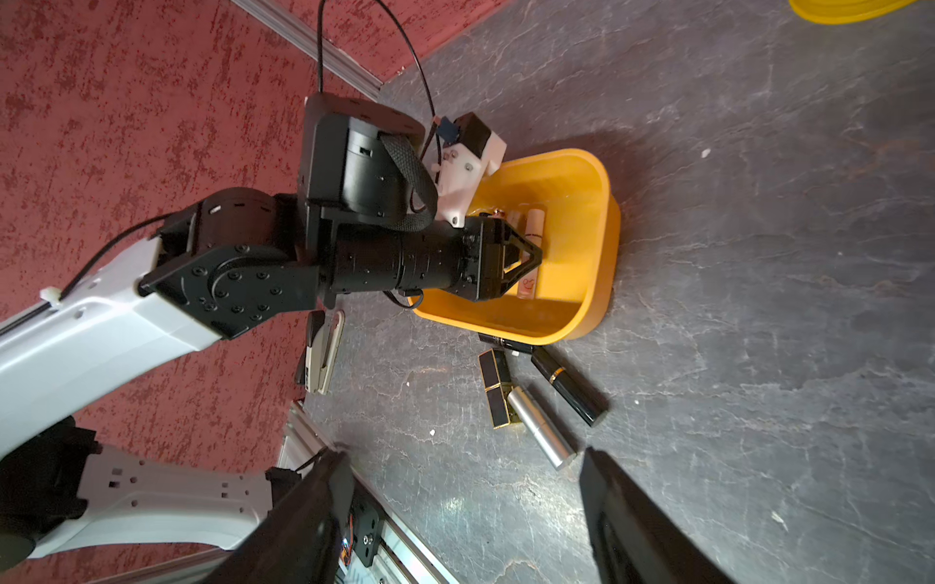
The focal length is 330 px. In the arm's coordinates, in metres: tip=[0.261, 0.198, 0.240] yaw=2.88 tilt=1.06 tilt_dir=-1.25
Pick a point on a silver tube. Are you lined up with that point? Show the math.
Silver tube: pixel (553, 445)
Going straight down, the gripper lands at: (674, 437)
Error right in the picture ≈ -0.091 m
Error up in the picture ≈ -0.009 m
Picture right, in the arm's axes = (cos(yaw), sin(yaw)) = (cos(2.88), sin(2.88)) = (-0.966, 0.259)
Picture up, in the arm's axes = (-sin(yaw), cos(yaw)) = (-0.259, -0.966)
Move = error right * picture right + error up * picture up = -0.091 * (-0.966, 0.259) + (-0.009) * (-0.259, -0.966) = (0.090, -0.015) m
Target = tip + move = (0.261, 0.198) + (0.090, -0.015) = (0.351, 0.183) m
Distance to move = sqrt(0.090^2 + (-0.015)^2) = 0.091 m
Lined up (within 0.02 m)? 0.091 >= 0.02, so no
